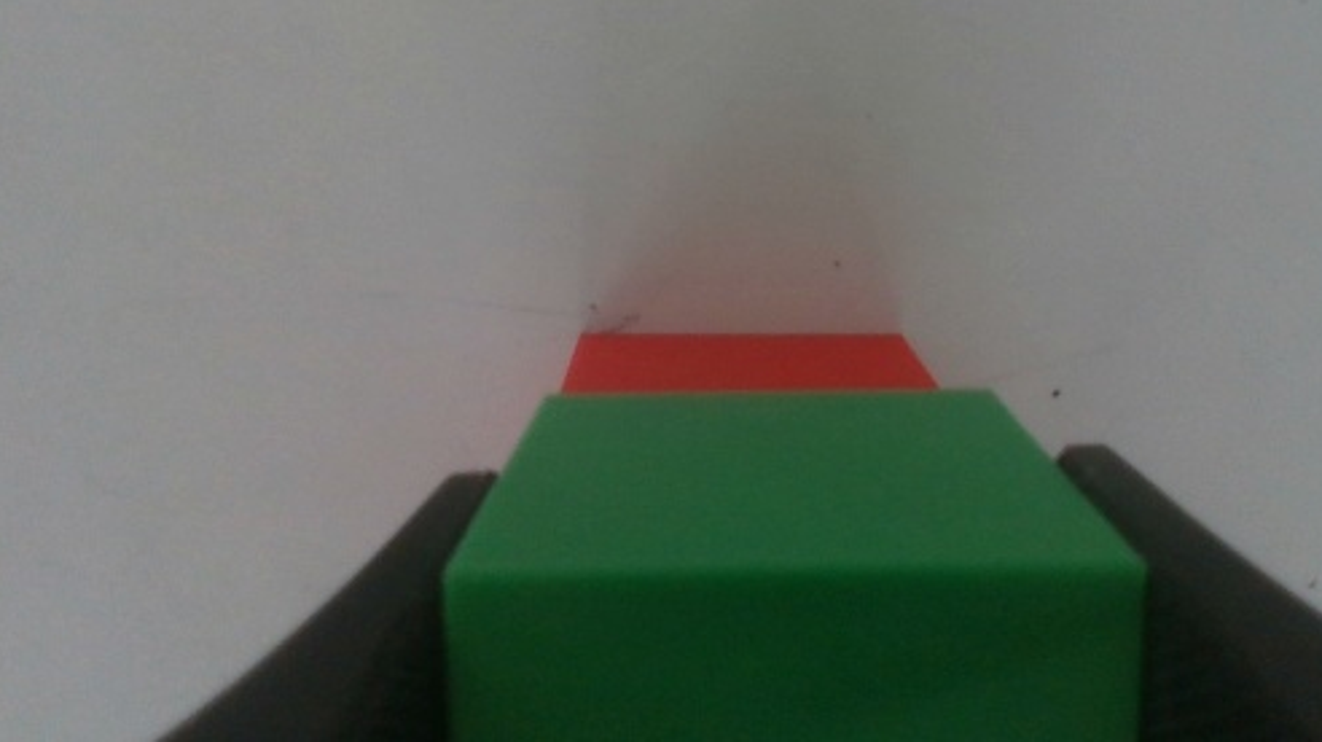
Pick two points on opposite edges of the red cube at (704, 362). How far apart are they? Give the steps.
Real size ≈ 4.7 cm
Endpoints: (570, 362), (920, 362)
Size in pixels = 920 − 570 = 350 px
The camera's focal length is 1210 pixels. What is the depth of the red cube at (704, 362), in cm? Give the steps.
Distance = focal length × real size ÷ size in pixels = 1210 × 4.7 ÷ 350 = 16.2 cm
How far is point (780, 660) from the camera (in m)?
0.095
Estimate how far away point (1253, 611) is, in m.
0.086
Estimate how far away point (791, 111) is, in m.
0.163
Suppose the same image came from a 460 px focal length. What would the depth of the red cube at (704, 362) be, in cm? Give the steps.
Distance = focal length × real size ÷ size in pixels = 460 × 4.7 ÷ 350 = 6.2 cm
